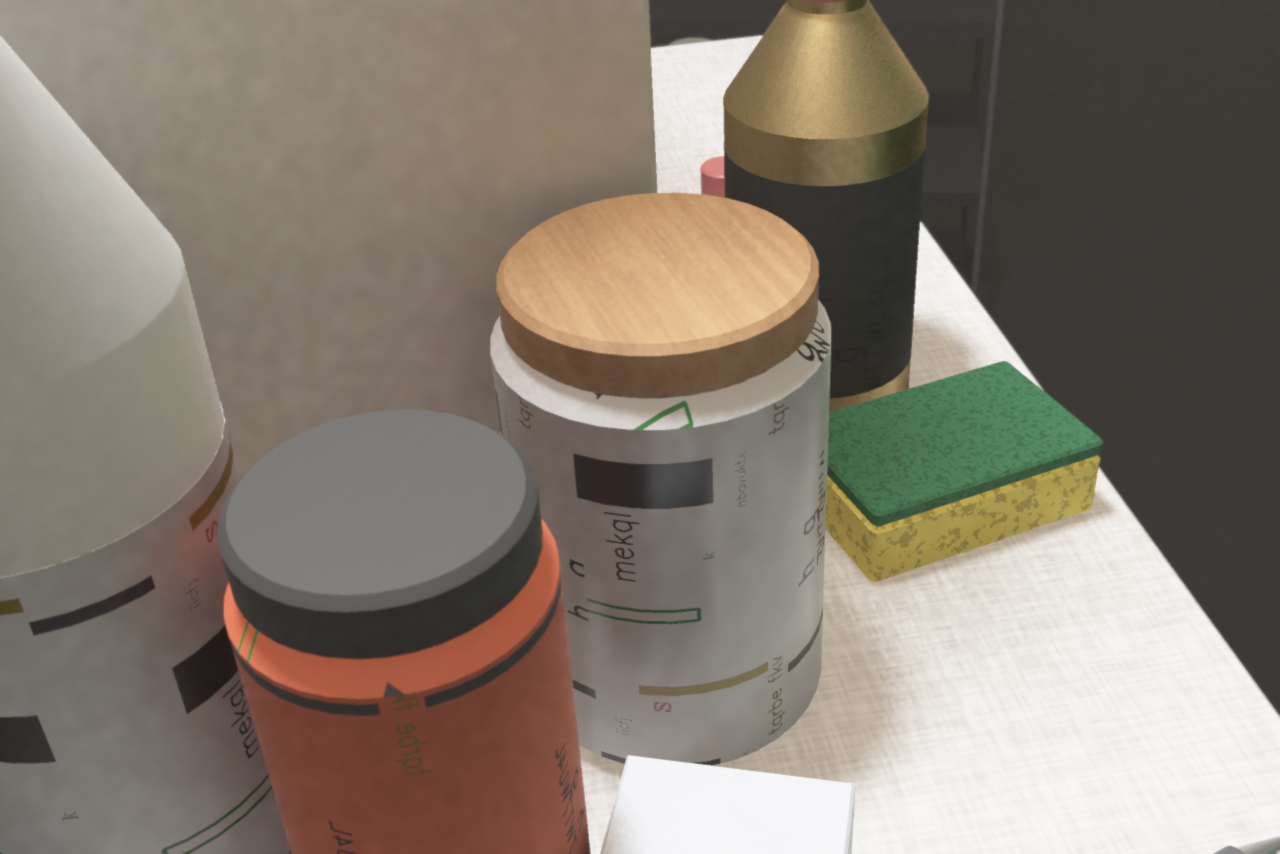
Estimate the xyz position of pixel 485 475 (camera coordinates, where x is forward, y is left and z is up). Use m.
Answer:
(0.273, 0.029, -0.009)

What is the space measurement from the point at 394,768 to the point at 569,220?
0.17 metres

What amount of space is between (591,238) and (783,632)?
4.55 inches

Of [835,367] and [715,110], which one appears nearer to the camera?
[835,367]

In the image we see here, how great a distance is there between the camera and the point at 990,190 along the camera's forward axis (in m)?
2.36

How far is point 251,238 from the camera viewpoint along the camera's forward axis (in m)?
0.36

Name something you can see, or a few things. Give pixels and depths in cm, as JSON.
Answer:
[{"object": "sponge", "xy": [953, 469], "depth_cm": 46.9}]

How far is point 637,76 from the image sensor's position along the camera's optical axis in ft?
1.26

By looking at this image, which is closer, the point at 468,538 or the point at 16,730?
the point at 468,538

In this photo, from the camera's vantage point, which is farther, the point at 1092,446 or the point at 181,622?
the point at 1092,446

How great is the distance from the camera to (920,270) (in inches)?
24.91

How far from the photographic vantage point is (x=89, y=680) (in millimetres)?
279

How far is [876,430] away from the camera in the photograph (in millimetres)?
488

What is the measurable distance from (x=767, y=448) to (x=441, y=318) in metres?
0.10

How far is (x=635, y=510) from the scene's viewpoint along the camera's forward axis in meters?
0.35

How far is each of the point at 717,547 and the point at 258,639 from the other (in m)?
0.13

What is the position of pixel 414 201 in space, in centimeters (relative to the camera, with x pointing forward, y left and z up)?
(37.7, 5.8, 5.8)

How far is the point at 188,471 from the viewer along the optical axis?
27.9 cm
